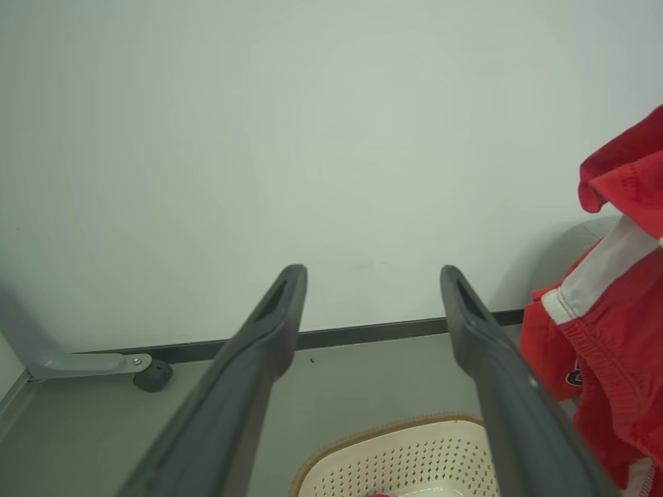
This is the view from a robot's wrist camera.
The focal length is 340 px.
Straight-line distance, the surface at (x=20, y=117) to the surface at (x=438, y=356): 801 mm.
The distance of the surface at (x=477, y=440) from the surface at (x=301, y=134) is about 514 mm.
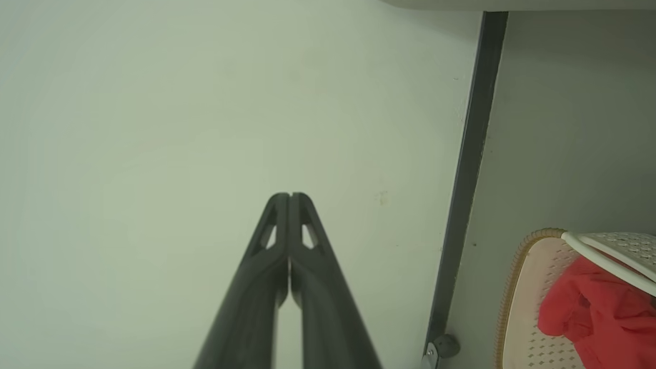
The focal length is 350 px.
Straight-line distance, the surface at (x=288, y=91) to the surface at (x=463, y=118): 338 mm.
The distance of the surface at (x=557, y=93) from the surface at (x=507, y=108) is about 107 mm.
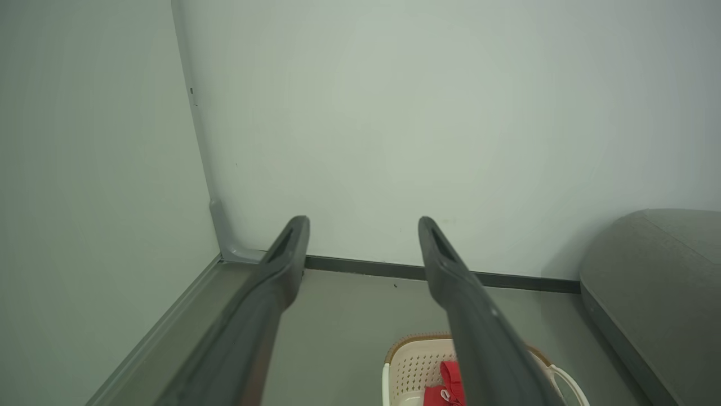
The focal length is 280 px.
Straight-line distance, the surface at (x=219, y=129) to the surface at (x=161, y=121): 138 mm.
The distance of the surface at (x=464, y=310) from the surface at (x=285, y=271) is about 52 mm.
